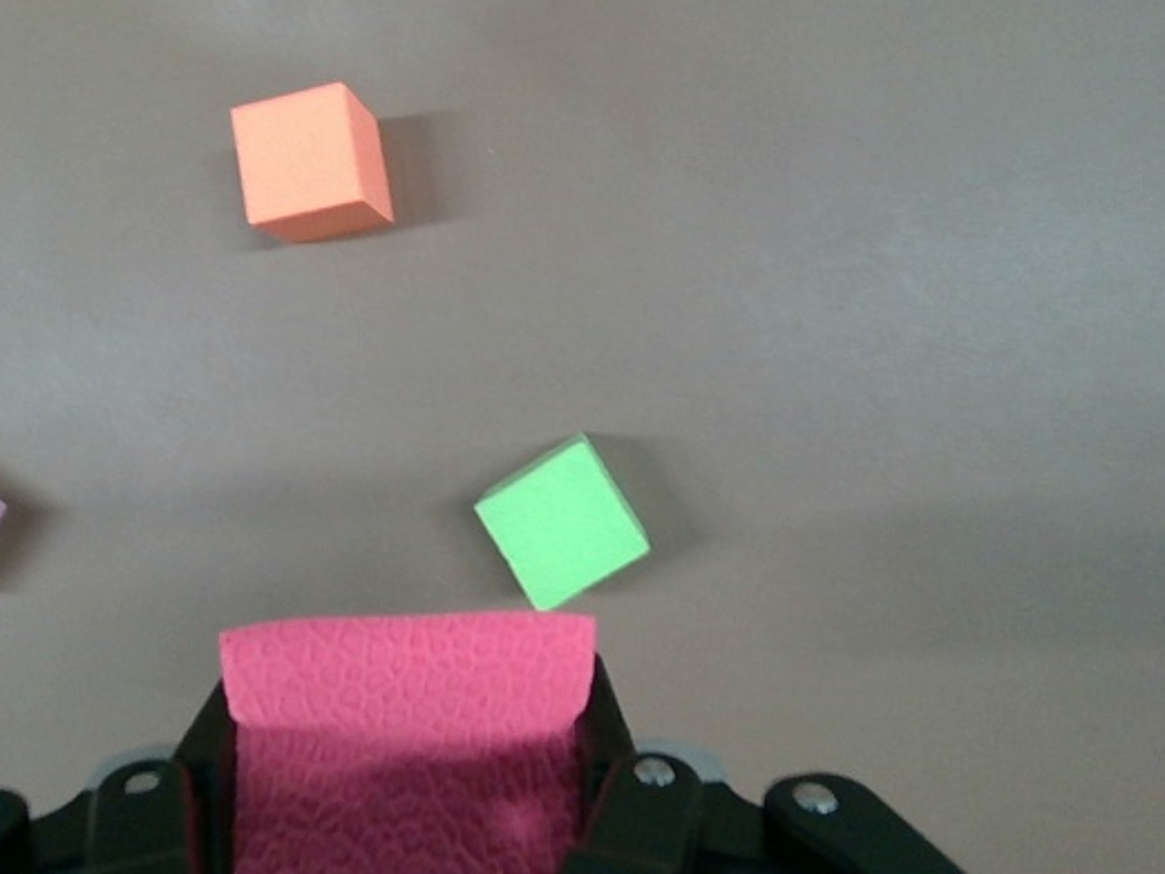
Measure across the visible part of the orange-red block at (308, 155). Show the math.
Actual size ~ 7.5 cm
Edge pixels: (297, 92), (324, 237)
Size in the image = sqrt((324 - 297)**2 + (237 - 92)**2) = 147 px
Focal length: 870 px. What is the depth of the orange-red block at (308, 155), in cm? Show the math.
Depth = focal length * actual size / size in the image = 870 * 7.5 / 147 = 44.4 cm
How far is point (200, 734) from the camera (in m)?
0.128
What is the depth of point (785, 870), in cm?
10.0
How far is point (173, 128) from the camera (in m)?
0.504
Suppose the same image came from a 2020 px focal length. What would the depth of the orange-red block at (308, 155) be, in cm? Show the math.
Depth = focal length * actual size / size in the image = 2020 * 7.5 / 147 = 103.1 cm
